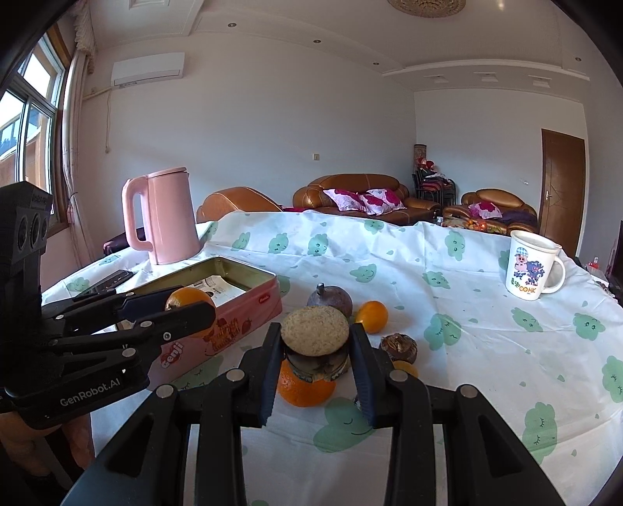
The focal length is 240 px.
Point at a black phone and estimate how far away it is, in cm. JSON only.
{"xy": [111, 281], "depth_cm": 37.0}
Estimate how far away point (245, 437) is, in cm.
13.9
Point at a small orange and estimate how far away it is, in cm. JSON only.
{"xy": [373, 315], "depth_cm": 24.4}
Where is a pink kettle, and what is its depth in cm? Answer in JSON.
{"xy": [171, 239], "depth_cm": 47.2}
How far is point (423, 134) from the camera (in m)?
3.874
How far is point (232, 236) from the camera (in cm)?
56.2
